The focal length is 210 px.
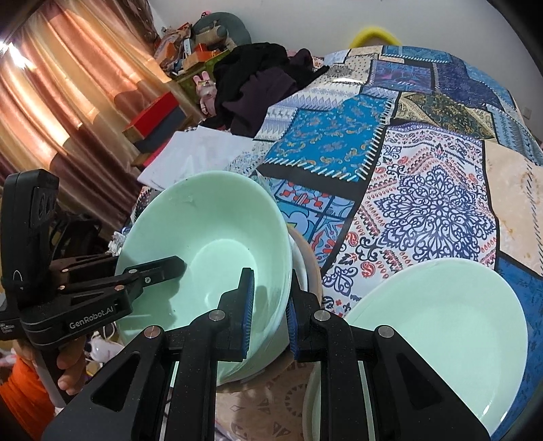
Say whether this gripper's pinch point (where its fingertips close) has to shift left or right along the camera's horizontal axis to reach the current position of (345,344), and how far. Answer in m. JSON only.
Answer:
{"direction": "right", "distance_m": 0.027}

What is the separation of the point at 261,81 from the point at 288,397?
2.262 feet

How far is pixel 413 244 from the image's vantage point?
6.06 inches

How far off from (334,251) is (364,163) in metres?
0.132

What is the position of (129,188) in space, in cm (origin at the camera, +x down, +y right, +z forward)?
(-29.1, -107.2, 138.8)

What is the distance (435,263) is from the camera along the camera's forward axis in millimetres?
116

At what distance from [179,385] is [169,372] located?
0.023 metres

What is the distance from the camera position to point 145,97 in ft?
3.940

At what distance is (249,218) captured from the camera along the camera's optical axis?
5.73 inches

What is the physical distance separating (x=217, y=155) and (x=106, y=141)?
1.176m

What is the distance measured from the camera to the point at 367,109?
317mm

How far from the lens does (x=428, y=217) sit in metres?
0.159

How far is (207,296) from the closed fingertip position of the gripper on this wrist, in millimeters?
56

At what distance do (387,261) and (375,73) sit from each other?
581mm

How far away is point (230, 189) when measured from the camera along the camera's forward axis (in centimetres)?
14.7

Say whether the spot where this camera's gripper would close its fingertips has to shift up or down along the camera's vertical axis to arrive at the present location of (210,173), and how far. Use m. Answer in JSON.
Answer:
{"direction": "up", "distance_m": 0.075}

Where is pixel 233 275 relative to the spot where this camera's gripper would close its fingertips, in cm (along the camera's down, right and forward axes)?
(0.1, -2.5, 2.4)

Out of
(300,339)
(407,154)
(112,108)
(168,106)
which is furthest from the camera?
(112,108)

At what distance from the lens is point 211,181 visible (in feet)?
0.495

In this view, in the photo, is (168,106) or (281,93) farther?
(168,106)

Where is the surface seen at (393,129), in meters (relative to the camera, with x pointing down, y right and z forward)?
(-0.147, 0.197, 0.253)

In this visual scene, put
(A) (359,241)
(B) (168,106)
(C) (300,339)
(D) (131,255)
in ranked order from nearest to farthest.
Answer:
(C) (300,339) < (D) (131,255) < (A) (359,241) < (B) (168,106)

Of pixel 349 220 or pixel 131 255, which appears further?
pixel 349 220

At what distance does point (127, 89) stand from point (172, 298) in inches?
67.43

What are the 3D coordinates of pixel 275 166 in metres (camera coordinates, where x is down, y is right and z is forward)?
(-0.084, 0.014, 0.293)

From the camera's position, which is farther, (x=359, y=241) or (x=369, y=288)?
(x=359, y=241)

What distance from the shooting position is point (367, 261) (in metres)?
0.169
